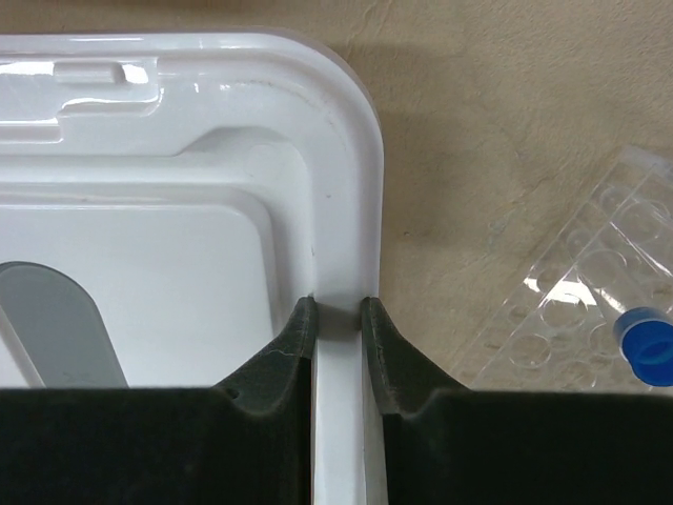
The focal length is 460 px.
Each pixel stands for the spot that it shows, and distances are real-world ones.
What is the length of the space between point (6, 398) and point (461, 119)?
6.54 inches

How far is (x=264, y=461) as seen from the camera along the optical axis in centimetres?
5.3

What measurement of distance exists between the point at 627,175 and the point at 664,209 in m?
0.020

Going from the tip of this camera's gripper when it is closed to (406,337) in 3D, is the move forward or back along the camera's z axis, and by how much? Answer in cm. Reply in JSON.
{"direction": "forward", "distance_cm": 5.9}

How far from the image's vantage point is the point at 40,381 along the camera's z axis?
0.172 metres

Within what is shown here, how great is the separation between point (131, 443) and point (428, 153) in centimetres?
16.3

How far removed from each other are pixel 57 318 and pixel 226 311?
6.0cm

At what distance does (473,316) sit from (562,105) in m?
0.091

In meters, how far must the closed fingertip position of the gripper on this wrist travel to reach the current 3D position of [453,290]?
0.067

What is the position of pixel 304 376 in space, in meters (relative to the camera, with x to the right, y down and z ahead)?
(-0.006, 0.024, 0.087)

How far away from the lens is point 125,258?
5.72 inches

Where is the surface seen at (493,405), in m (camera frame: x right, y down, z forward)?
(0.012, 0.011, 0.033)

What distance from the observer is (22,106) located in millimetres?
123

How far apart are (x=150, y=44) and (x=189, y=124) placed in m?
0.021

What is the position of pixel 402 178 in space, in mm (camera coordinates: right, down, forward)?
(26, -30, 184)

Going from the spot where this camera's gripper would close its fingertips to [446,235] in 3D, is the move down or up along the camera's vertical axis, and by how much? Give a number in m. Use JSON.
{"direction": "up", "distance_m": 0.025}

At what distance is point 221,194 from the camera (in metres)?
0.136

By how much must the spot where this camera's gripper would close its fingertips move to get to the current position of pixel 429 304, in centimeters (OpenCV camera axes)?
(4.0, 0.5, 5.1)

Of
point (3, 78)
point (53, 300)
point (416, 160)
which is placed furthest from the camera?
point (416, 160)

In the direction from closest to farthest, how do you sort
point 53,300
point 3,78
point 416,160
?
point 3,78, point 53,300, point 416,160

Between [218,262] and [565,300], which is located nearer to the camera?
[218,262]

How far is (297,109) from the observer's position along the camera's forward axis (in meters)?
0.118

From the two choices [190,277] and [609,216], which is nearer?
[190,277]

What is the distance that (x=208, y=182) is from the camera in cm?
13.5

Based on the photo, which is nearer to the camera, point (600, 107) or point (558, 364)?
point (600, 107)

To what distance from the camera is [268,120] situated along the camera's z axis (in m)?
0.120

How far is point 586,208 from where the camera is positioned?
6.75 inches
